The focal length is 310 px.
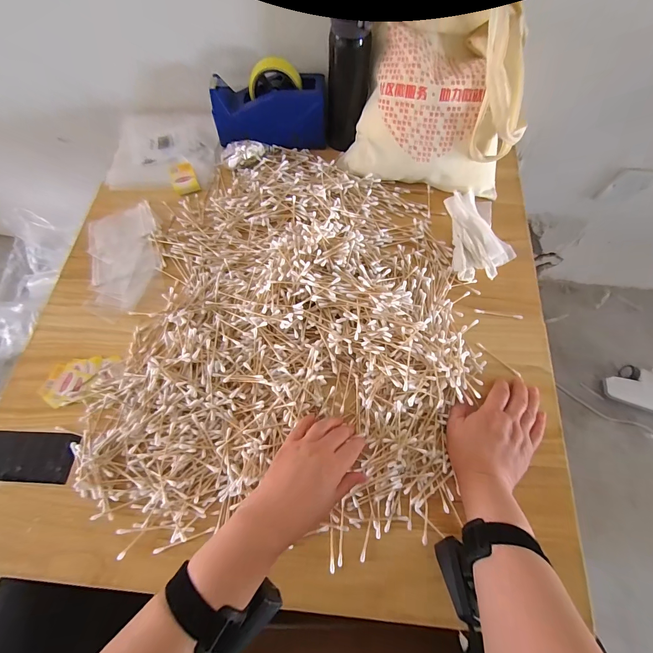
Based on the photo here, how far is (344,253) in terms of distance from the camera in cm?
46.4

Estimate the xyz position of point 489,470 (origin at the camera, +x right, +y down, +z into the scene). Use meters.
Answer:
(0.190, 0.168, 0.357)

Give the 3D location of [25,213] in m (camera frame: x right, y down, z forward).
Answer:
(-0.870, -0.327, 0.899)

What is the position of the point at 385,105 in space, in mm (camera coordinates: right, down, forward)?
(93, -343, 481)

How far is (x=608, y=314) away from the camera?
1040mm

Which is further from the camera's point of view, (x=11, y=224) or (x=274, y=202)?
(x=11, y=224)

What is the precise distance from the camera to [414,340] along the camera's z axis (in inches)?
16.16

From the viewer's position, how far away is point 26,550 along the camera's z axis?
0.359 meters

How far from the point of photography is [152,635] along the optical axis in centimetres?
23.3

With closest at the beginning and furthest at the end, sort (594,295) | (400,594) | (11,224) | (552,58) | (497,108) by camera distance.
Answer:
(400,594), (497,108), (552,58), (11,224), (594,295)

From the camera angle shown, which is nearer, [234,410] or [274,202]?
[234,410]

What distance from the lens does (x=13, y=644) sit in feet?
1.212

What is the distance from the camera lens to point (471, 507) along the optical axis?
1.085ft

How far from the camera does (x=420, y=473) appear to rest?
39.1 cm

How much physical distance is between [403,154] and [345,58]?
16.3cm

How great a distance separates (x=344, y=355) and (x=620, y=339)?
1.131 meters

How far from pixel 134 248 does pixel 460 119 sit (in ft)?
1.845

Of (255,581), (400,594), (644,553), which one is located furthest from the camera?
(644,553)

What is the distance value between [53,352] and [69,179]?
1008mm

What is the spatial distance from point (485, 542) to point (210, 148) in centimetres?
73.2

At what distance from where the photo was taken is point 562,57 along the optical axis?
615mm

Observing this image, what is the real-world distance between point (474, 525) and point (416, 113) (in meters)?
0.547

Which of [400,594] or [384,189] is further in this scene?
[384,189]
